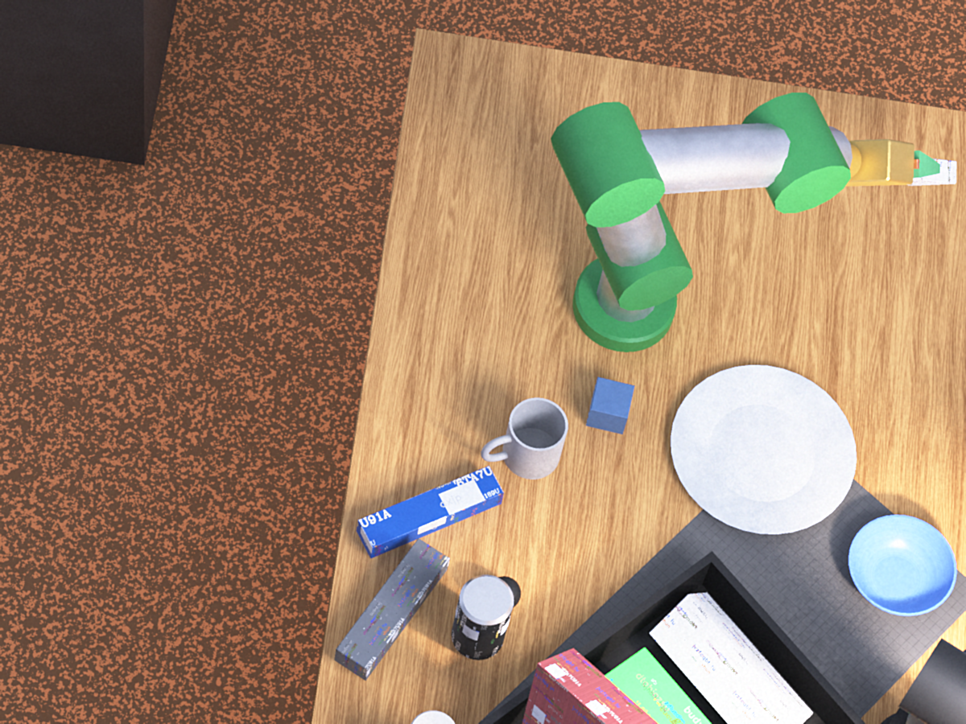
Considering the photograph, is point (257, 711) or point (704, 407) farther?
point (257, 711)

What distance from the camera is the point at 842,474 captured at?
3883 millimetres

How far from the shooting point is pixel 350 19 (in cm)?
503.0

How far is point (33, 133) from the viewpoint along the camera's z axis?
15.778 feet

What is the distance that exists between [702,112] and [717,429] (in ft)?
1.60

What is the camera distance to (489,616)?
11.899 feet

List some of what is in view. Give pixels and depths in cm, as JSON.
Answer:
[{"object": "mug", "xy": [531, 439], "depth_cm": 387.4}, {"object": "cube", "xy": [610, 405], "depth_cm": 385.7}]

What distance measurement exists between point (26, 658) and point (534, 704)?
3.805 feet

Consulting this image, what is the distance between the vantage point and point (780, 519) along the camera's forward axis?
12.618 ft

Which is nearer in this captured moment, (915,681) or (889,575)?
(915,681)

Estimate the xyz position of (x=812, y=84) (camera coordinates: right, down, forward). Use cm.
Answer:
(55.3, -46.7, 506.0)

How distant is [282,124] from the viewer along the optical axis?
16.153 ft

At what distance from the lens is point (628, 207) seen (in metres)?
3.59

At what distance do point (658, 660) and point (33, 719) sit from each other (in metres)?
1.11

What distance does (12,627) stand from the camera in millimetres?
4476

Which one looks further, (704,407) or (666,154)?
(704,407)

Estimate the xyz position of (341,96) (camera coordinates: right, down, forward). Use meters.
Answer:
(-0.232, -0.438, 4.959)

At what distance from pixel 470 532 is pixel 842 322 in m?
0.59
